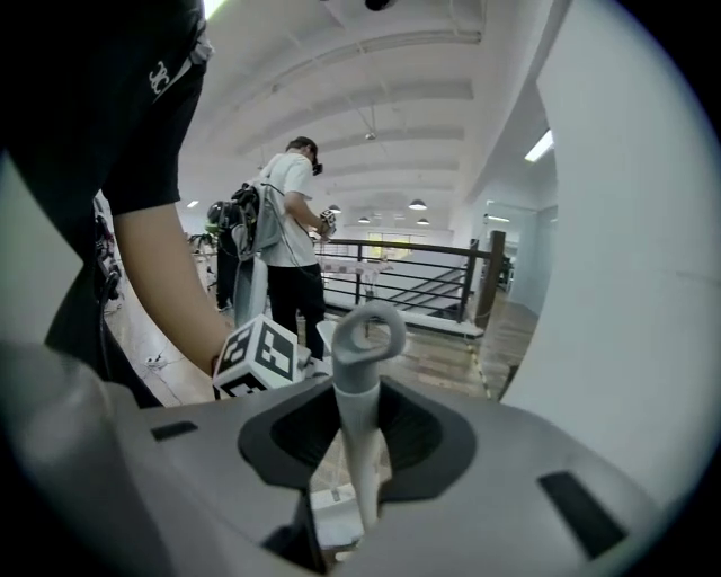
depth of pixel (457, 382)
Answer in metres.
Approximately 1.15 meters.
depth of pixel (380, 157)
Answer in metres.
Approximately 3.82 meters.
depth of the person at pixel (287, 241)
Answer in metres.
Approximately 0.81 meters.
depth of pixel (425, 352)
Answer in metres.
Approximately 1.58 meters.
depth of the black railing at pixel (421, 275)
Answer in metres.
Approximately 2.20 meters.
